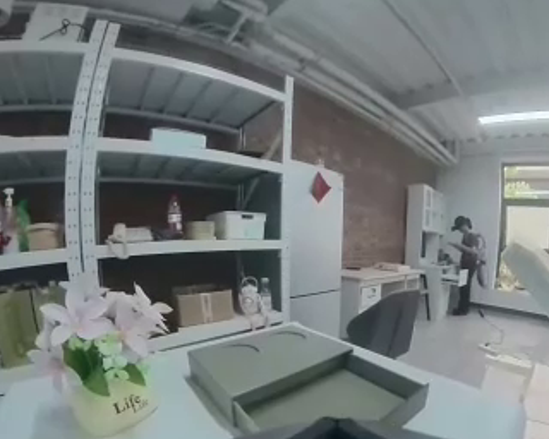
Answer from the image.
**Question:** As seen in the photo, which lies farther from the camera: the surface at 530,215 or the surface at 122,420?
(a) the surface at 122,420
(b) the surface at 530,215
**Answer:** (b) the surface at 530,215

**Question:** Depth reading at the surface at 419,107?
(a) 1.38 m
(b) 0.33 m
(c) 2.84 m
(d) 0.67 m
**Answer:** (c) 2.84 m

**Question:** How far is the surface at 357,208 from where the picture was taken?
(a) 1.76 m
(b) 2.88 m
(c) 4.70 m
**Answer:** (b) 2.88 m

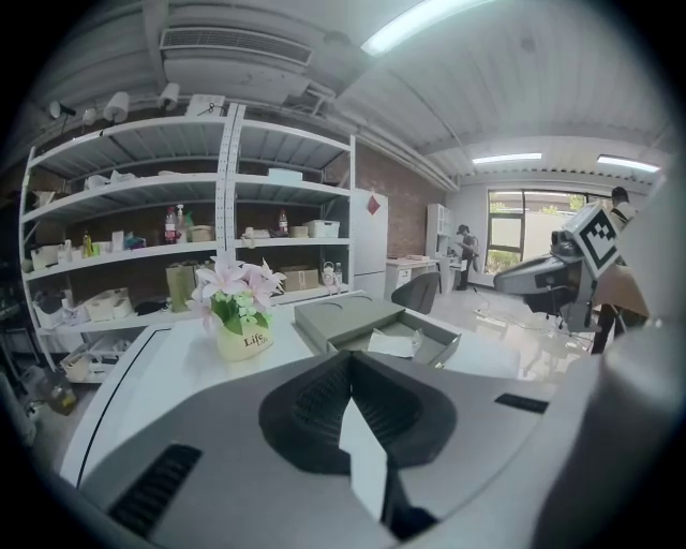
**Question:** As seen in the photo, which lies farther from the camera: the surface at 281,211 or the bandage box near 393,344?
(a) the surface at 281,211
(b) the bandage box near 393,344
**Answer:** (a) the surface at 281,211

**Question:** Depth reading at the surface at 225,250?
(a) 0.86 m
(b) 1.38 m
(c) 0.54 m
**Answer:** (a) 0.86 m

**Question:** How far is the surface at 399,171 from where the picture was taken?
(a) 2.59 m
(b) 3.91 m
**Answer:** (a) 2.59 m

